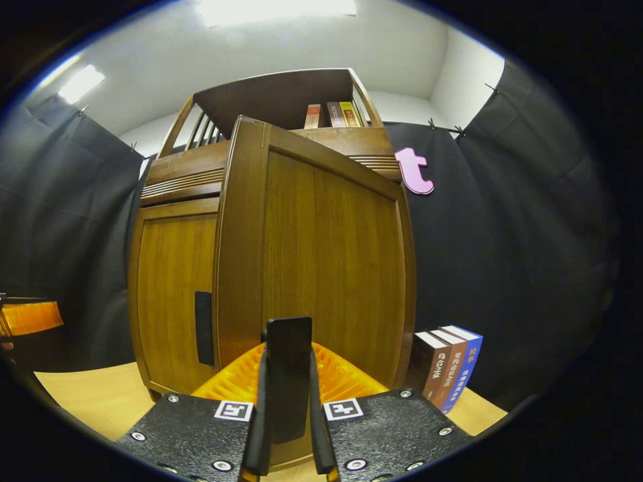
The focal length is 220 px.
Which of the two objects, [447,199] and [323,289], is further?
[447,199]

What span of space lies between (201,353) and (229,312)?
8.59 inches

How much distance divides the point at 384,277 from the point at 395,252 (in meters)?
0.050

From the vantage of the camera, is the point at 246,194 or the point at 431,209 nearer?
the point at 246,194

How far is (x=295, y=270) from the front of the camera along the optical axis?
0.636 ft

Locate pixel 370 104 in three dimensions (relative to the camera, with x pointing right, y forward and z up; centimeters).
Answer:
(13.7, 41.1, 37.0)

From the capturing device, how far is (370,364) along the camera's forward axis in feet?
0.782

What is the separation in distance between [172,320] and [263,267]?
0.987 ft

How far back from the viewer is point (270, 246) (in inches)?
7.13

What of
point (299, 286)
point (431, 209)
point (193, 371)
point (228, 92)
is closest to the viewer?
point (299, 286)

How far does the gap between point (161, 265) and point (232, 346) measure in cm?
31.0

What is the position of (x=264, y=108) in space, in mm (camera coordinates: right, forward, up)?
(-193, 675, 605)

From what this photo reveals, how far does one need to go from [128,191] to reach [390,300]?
148.4 centimetres

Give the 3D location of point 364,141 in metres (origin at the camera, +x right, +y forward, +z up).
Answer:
(0.089, 0.361, 0.212)

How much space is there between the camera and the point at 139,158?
0.994 metres

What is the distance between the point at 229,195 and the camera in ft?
0.524

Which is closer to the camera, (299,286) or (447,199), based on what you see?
(299,286)

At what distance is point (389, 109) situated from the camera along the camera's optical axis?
5.304ft

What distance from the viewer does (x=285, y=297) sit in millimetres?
182

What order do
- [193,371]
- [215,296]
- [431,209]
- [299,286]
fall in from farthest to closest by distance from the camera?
[431,209]
[193,371]
[299,286]
[215,296]

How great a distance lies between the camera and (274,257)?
0.182m

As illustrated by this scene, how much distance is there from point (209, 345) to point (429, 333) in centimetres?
49.1

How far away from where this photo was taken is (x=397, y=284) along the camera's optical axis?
29.3 centimetres
